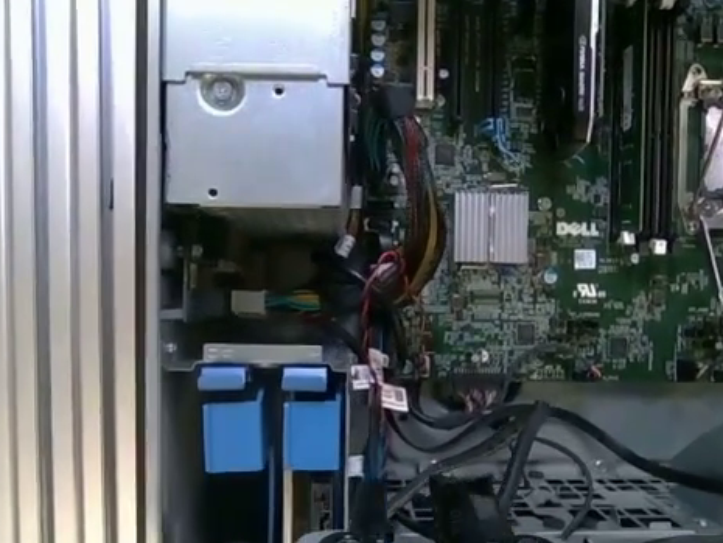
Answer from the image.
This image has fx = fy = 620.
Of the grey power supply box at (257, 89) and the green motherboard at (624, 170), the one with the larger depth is the green motherboard.
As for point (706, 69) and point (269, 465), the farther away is point (706, 69).
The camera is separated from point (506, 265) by 37 cm.
